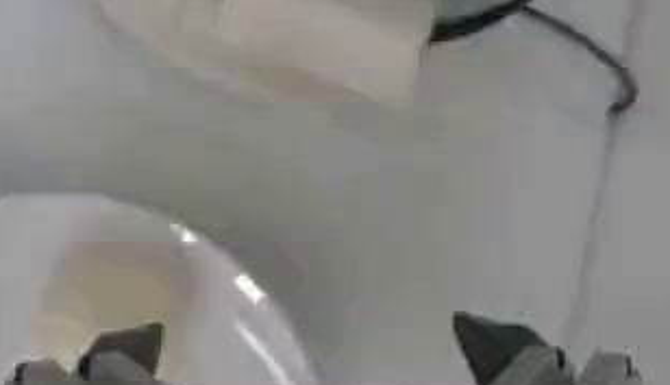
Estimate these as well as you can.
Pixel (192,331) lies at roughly 0.402 m from the camera.
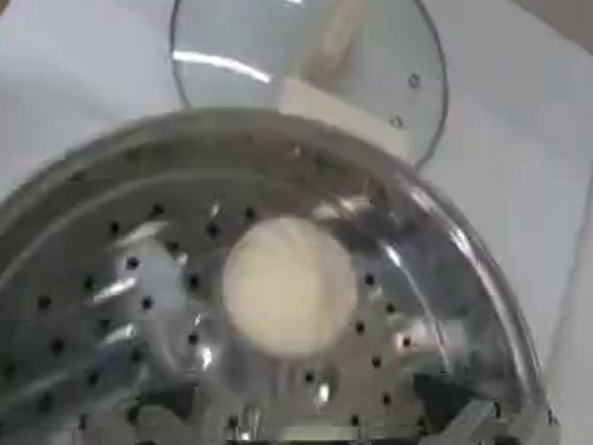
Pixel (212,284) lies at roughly 0.302 m from the camera.
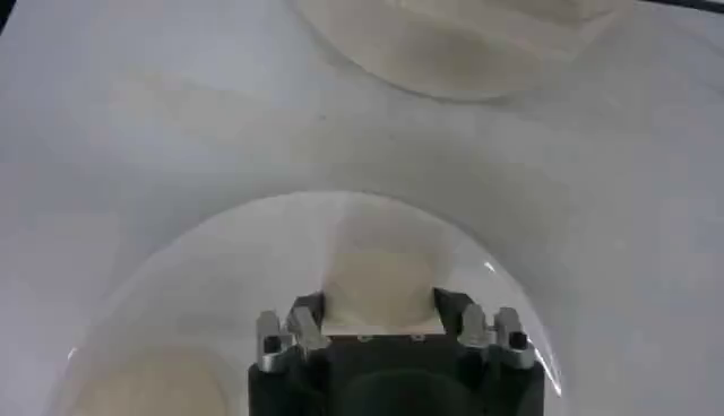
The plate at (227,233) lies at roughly 0.221 m from the camera.
